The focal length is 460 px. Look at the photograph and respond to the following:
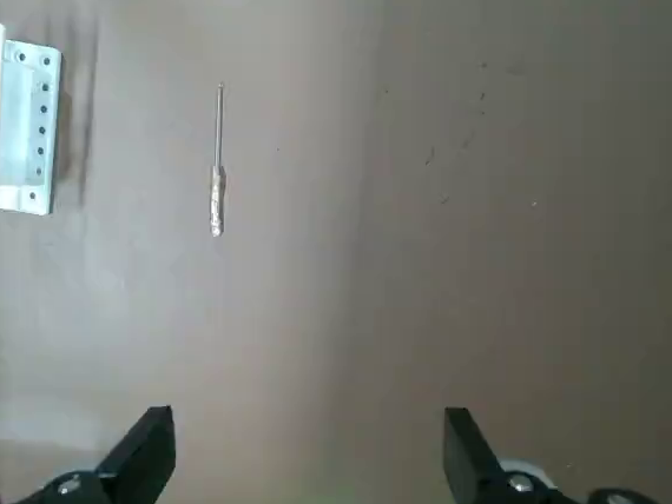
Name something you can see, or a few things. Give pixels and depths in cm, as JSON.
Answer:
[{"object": "brush", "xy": [218, 167], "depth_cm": 59.6}, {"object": "rack", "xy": [5, 123], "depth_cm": 54.4}]

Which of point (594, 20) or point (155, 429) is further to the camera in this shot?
point (594, 20)

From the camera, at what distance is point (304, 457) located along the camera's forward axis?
645mm

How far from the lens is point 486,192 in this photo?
57.5 centimetres

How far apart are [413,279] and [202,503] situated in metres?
0.453

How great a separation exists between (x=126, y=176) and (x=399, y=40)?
0.392 metres

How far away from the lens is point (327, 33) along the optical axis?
0.561 m

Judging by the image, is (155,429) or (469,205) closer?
(155,429)

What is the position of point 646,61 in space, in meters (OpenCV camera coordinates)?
(0.370, -0.227, 0.539)

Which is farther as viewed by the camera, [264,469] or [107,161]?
[264,469]

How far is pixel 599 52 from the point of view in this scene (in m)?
0.541

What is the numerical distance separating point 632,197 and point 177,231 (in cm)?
58.4

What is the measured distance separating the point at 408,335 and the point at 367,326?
0.056m

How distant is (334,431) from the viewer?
2.087ft

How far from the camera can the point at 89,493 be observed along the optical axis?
93 mm

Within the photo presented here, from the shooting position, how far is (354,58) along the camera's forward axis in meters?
0.563

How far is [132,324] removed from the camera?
63.5 cm

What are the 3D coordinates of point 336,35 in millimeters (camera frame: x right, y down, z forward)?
(1, -267, 561)
